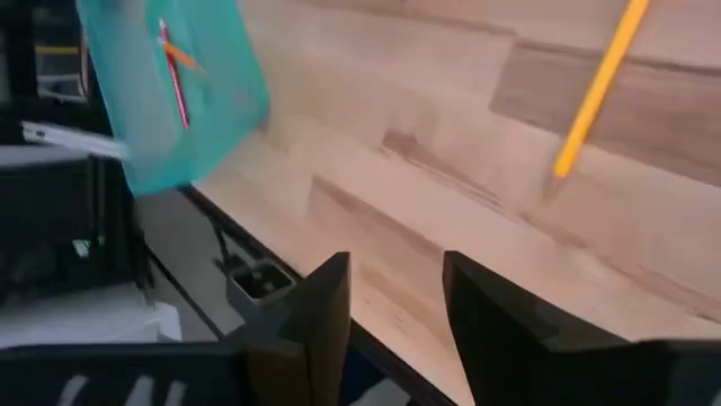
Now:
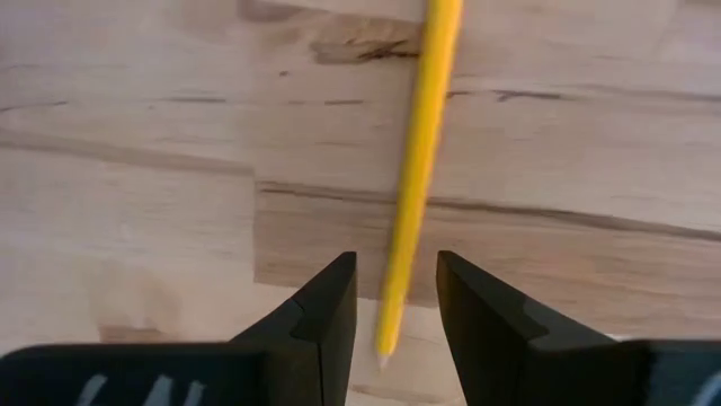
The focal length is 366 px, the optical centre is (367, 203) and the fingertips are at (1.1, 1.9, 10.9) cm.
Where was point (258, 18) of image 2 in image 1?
out of view
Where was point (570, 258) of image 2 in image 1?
out of view
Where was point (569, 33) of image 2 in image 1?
out of view
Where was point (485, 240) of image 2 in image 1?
[666, 94]
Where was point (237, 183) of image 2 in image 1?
[501, 40]
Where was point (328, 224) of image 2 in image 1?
[555, 73]
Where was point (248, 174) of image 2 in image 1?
[511, 34]
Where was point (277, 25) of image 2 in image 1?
out of view
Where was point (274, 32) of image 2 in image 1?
out of view
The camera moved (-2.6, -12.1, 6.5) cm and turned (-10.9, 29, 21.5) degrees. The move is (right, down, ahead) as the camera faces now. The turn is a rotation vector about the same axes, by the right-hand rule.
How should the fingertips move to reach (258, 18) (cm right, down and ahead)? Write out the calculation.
In image 1: out of view, so can't triangulate
Estimated depth ≈ 9.3 cm
Right of the camera = (x − centre x) × depth ÷ focal length = (258 − 367) × 9.3 ÷ 366 = -2.8 cm
Down from the camera = (y − centre y) × depth ÷ focal length = (18 − 203) × 9.3 ÷ 366 = -4.7 cm
From the fingertips = (right, down, depth) − fingertips = (-2.8, -4.7, 9.3) − (1.1, 1.9, 10.9) = (-3.9, -6.6, -1.6) cm
Between the fingers? no
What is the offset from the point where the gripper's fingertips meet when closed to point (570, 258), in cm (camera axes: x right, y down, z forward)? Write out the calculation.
In image 1: out of view, so can't triangulate
Estimated depth ≈ 11.8 cm
Right of the camera = (x − centre x) × depth ÷ focal length = (570 − 367) × 11.8 ÷ 366 = 6.5 cm
Down from the camera = (y − centre y) × depth ÷ focal length = (258 − 203) × 11.8 ÷ 366 = 1.8 cm
From the fingertips = (right, down, depth) − fingertips = (6.5, 1.8, 11.8) − (1.1, 1.9, 10.9) = (5.4, -0.1, 0.9) cm
Between the fingers? no
